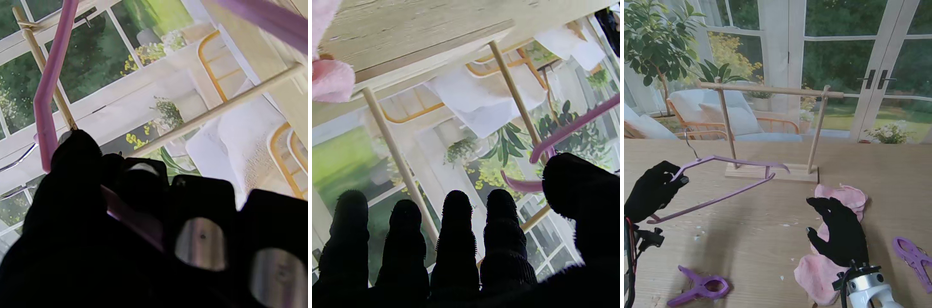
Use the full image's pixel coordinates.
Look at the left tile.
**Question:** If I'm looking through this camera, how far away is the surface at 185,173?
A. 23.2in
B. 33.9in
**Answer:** A

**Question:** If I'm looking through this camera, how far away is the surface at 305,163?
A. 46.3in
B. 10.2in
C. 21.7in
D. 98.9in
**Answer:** C

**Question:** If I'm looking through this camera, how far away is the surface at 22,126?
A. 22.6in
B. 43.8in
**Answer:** A

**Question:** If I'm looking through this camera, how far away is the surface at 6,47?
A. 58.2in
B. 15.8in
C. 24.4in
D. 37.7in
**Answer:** C

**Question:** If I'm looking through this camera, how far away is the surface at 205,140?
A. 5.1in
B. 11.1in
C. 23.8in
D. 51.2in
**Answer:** C

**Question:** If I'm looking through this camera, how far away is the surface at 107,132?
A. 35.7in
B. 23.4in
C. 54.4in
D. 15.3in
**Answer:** B

